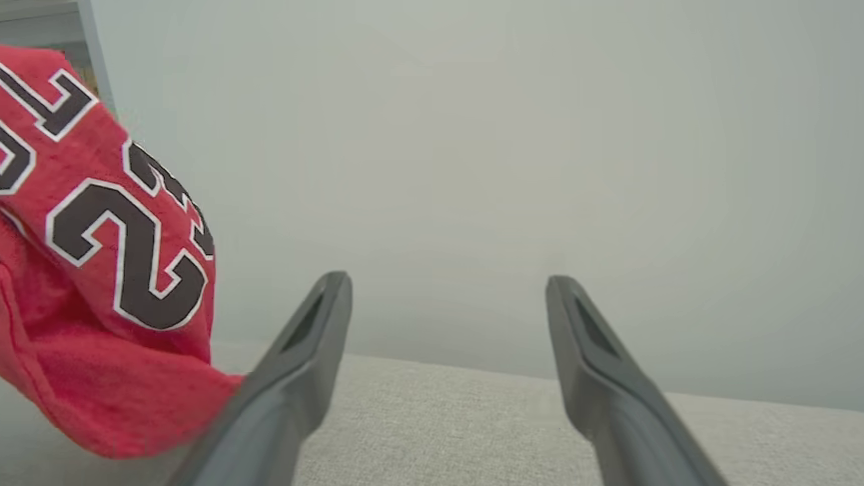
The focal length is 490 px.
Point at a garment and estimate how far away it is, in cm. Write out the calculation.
Pixel: (84, 264)
Opposite edges: (14, 47), (17, 389)
Size in pixels = sqrt((17 - 14)^2 + (389 - 47)^2) = 342 px
True size: about 15.6 cm
Depth = focal length * true size / size in pixels = 490 * 15.6 / 342 = 22.4 cm
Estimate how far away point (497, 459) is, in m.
0.32
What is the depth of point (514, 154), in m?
0.56
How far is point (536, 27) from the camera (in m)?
0.51
